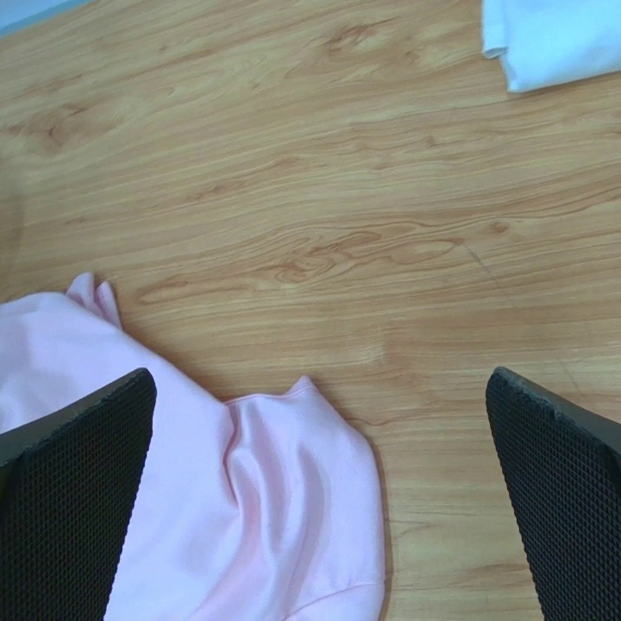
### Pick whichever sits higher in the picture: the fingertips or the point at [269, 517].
the fingertips

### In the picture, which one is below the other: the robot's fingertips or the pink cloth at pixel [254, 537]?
the pink cloth at pixel [254, 537]

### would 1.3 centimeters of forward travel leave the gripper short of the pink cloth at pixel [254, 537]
yes

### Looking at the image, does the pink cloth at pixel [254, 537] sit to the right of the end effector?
no

